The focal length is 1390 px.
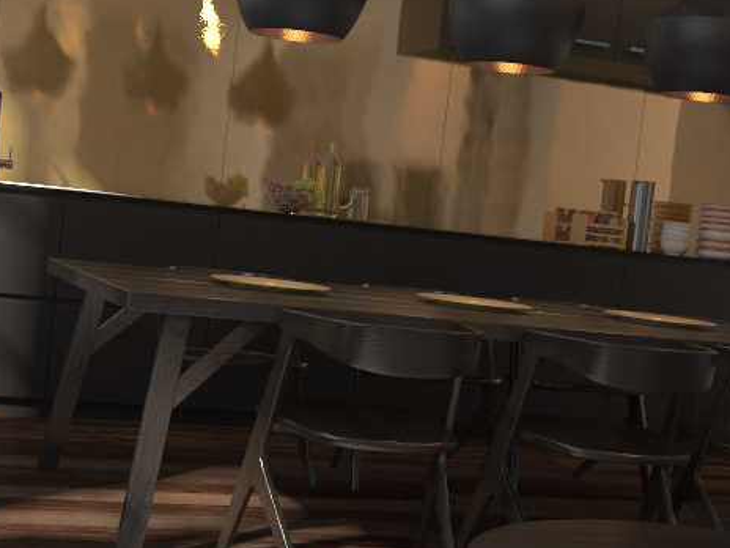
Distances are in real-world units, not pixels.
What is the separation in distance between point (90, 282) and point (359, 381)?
1.34 metres

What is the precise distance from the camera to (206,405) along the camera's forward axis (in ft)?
18.3

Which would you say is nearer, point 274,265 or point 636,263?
point 274,265

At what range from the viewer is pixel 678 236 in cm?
694

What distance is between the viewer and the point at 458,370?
3368 mm

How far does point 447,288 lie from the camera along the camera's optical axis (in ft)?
19.5

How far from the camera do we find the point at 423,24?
657 cm

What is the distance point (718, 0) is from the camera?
14.6ft

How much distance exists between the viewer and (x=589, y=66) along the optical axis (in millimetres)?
6937

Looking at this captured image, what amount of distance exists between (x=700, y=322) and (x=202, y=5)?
8.85 feet

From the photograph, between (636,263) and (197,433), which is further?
(636,263)

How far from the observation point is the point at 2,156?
585 cm

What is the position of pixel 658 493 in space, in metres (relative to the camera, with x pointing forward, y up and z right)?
(3.96, -0.61, 0.81)

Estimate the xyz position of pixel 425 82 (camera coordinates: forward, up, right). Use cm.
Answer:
(660, 90, 28)

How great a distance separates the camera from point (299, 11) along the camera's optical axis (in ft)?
12.6

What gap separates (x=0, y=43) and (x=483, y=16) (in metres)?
2.54

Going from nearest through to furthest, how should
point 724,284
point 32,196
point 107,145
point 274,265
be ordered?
point 32,196 → point 274,265 → point 107,145 → point 724,284

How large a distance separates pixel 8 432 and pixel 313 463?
111 centimetres

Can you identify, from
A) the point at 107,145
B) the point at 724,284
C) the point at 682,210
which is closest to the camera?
the point at 107,145

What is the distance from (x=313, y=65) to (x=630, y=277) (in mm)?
1706

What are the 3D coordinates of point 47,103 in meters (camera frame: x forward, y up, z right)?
(5.90, 0.74, -1.37)

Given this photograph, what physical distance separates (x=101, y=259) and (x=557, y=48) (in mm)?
2066

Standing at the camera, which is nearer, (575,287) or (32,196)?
(32,196)
